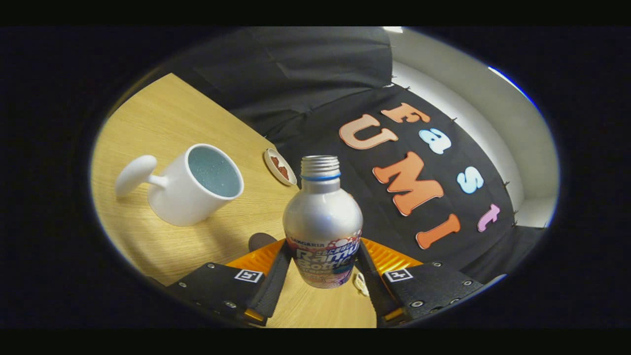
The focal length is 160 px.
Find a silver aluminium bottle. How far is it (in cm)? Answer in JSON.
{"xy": [323, 220], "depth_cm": 10.4}
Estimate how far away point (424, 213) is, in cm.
70.8
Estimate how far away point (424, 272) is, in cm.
6.7
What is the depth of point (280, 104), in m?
0.79
